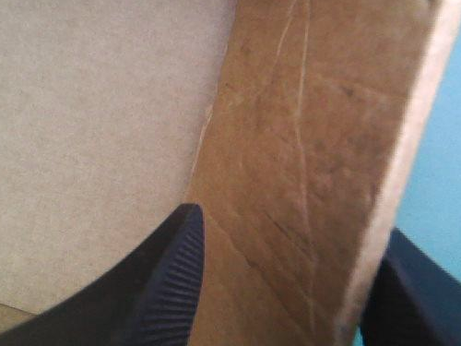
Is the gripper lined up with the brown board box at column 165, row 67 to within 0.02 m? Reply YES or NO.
NO
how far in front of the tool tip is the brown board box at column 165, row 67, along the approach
approximately 8.1 cm
